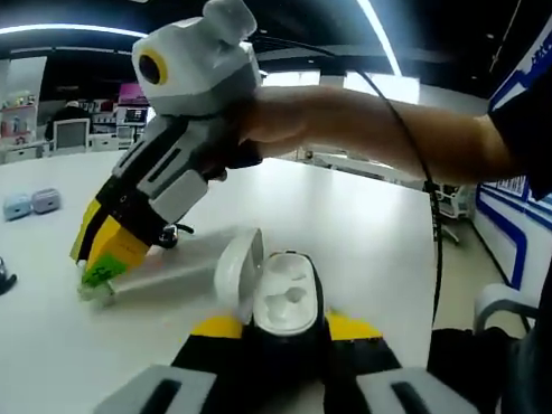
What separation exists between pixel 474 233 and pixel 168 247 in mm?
3911

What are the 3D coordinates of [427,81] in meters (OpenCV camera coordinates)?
(2.851, -2.388, 3.345)

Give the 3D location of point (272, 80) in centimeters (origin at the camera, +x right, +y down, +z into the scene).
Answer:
(-10.8, -315.4, 529.2)

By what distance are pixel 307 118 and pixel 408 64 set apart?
4786 mm

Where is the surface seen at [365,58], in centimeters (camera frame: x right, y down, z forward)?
(165.8, -278.3, 357.5)

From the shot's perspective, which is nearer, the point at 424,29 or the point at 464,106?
the point at 424,29

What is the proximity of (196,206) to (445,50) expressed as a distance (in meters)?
4.103

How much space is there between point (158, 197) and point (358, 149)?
18.2 cm

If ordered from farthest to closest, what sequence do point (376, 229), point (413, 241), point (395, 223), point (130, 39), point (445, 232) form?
point (130, 39) > point (445, 232) > point (395, 223) > point (376, 229) > point (413, 241)

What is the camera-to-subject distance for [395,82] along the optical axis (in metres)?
3.674

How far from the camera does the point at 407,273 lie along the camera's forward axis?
19.2cm

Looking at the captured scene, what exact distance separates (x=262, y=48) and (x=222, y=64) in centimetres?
500.3

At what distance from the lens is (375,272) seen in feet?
0.630

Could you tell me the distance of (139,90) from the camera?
244.0 centimetres

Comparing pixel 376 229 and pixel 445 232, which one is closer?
pixel 376 229

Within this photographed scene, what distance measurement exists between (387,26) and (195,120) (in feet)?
11.782

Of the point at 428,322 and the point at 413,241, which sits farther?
the point at 413,241

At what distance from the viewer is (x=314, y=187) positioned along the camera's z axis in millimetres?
528

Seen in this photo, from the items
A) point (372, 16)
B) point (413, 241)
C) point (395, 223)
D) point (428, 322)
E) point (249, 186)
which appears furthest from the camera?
point (372, 16)

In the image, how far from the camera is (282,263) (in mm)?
115

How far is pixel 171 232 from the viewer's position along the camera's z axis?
0.204 meters

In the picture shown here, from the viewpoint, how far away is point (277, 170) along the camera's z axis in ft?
2.267

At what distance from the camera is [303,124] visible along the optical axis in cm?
19.3
